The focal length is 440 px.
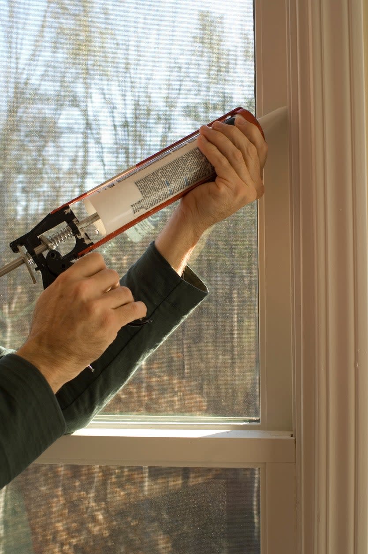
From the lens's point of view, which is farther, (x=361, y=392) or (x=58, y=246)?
(x=58, y=246)

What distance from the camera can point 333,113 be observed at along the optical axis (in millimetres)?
685

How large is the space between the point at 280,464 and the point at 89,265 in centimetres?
49

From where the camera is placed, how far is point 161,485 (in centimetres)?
84

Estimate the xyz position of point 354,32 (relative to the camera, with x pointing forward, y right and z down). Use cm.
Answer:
(68, 26, -37)

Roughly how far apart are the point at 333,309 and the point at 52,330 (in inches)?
16.5

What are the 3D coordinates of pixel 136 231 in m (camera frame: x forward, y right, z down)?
(0.84, -0.09, -0.09)

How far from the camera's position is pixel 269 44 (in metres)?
0.84

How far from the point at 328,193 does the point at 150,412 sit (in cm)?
53

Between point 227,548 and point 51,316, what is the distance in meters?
0.56

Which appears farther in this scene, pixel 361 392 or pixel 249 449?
pixel 249 449

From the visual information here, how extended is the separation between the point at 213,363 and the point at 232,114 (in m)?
0.46

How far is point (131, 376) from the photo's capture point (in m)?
0.85

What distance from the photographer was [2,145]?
2.98 feet

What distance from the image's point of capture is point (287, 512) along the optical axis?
0.80 meters

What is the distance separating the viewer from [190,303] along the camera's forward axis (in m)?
0.79

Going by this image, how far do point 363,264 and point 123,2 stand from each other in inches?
26.9

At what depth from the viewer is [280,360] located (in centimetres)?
84

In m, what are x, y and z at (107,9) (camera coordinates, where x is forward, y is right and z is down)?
(0.88, -0.15, -0.53)

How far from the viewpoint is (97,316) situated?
611 millimetres
